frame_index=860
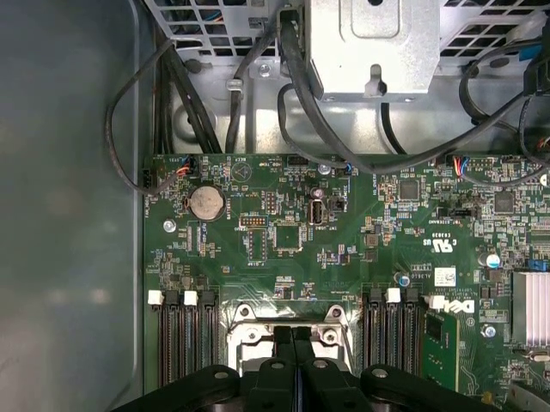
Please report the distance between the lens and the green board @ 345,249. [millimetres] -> Around 208 millimetres.
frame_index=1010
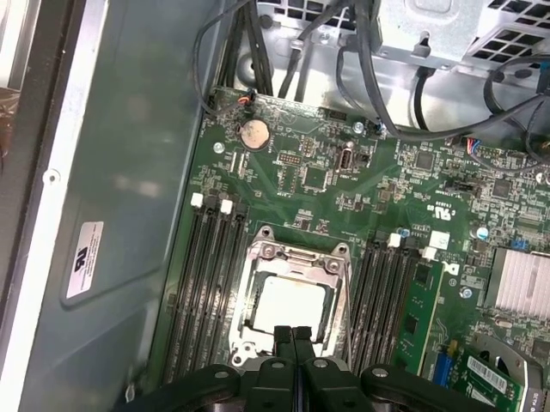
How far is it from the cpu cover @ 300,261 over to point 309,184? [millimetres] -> Around 55 millimetres.
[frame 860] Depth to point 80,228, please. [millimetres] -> Around 148 millimetres.
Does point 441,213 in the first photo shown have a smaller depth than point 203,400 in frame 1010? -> No.
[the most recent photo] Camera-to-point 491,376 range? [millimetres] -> Around 192 millimetres.
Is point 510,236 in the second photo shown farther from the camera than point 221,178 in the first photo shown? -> Yes.
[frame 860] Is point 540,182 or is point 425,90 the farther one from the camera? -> Point 540,182.
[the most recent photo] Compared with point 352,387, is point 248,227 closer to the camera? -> No.
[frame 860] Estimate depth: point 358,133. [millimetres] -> Around 221 millimetres.
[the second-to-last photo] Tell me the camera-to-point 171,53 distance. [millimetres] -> Around 207 millimetres.
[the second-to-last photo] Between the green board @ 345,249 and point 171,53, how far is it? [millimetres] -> Around 160 millimetres.
